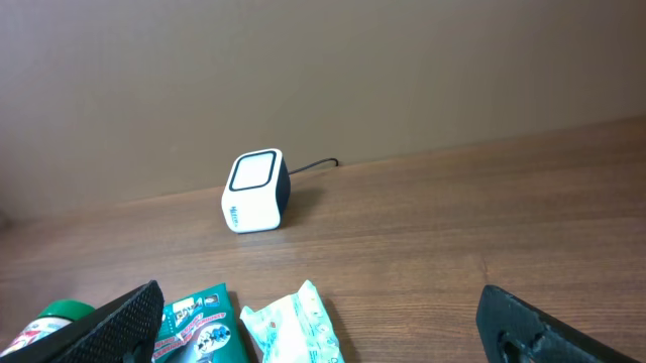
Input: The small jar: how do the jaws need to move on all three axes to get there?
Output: That's 0.268 metres left, 0.195 metres down and 0.177 metres forward.
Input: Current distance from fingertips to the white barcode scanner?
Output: roughly 0.408 metres
